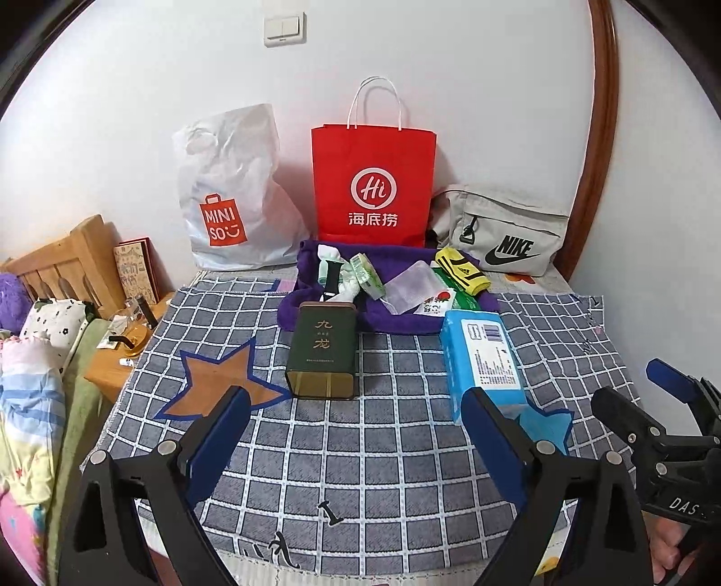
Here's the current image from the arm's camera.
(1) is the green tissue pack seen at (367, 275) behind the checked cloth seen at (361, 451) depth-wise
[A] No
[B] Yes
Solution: [B] Yes
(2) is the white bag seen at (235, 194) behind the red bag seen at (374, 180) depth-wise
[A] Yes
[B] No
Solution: [B] No
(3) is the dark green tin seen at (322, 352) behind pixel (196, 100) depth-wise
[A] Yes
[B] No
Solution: [B] No
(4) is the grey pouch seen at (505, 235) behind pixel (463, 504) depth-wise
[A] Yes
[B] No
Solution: [A] Yes
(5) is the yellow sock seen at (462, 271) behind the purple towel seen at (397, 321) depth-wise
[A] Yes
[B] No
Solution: [A] Yes
